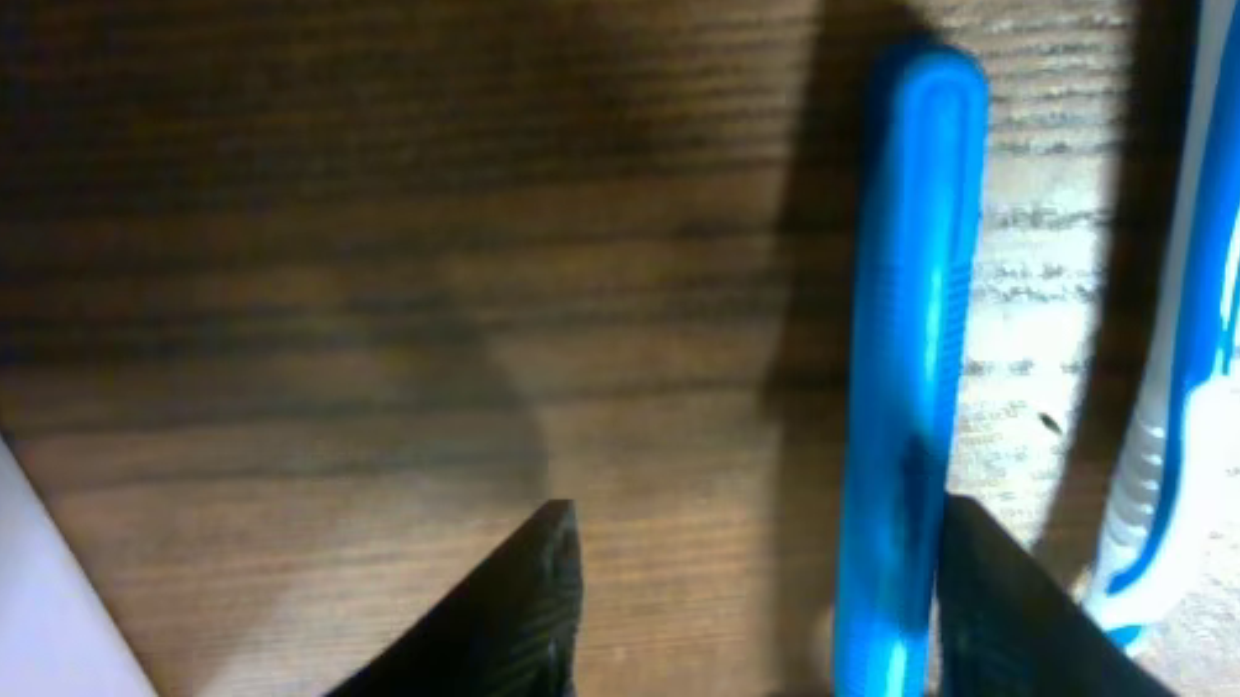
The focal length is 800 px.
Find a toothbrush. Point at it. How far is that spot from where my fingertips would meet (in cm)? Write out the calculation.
Where the fingertips would meet: pixel (737, 543), depth ~ 9.5 cm
Toothbrush: pixel (930, 87), depth ~ 7.4 cm
Ahead = object depth - fingertip depth = 7.4 - 9.5 = -2.1 cm
Right of the fingertips ~ 1.8 cm
Down from the fingertips ~ -5.0 cm
Straight-line distance = sqrt(ahead**2 + right**2 + down**2) = sqrt((-2.1)**2 + 1.8**2 + (-5.0)**2) = 5.7 cm
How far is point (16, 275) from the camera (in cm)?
8.8
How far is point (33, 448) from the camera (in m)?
0.098
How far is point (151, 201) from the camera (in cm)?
8.5
